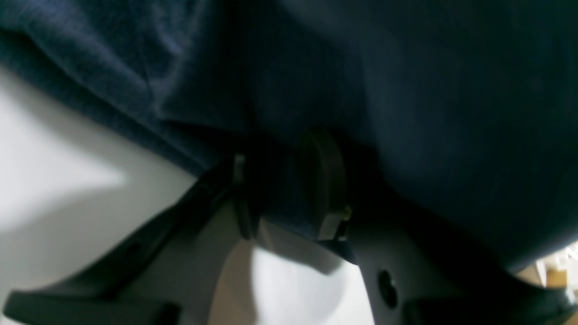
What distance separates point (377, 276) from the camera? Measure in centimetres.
~7.6 centimetres

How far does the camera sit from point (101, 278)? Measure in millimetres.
~50 millimetres

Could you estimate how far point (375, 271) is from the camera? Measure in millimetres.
~77 millimetres

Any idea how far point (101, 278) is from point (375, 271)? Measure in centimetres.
~7.1 centimetres

